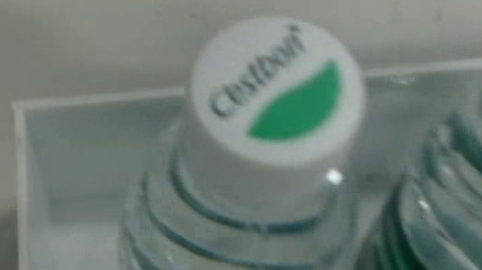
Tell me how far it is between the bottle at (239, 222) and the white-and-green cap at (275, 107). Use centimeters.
3.1 centimetres
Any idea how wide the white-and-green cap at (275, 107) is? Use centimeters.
3.9 centimetres
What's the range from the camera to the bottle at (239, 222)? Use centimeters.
20.5 centimetres
